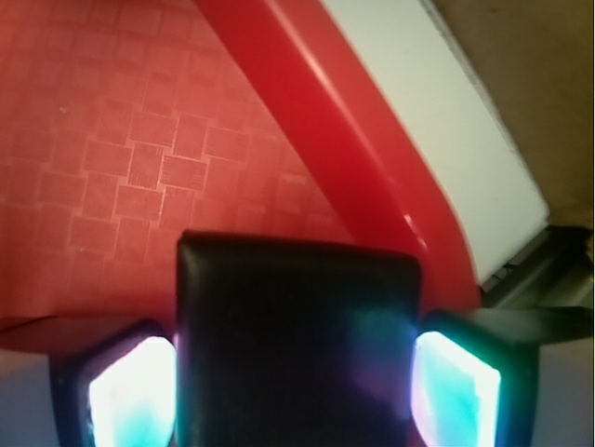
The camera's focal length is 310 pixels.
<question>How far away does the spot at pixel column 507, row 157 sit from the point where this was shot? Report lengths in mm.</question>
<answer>97</answer>
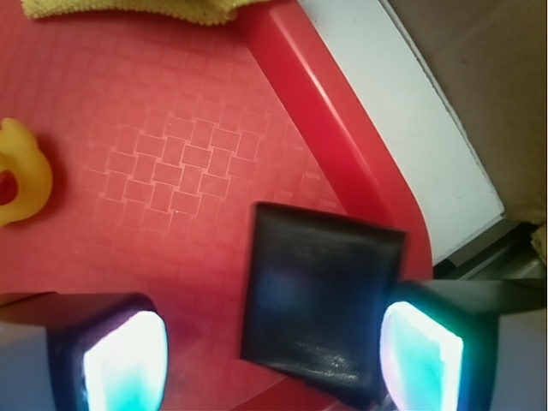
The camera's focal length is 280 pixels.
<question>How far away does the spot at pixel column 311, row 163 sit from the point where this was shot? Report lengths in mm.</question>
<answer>107</answer>
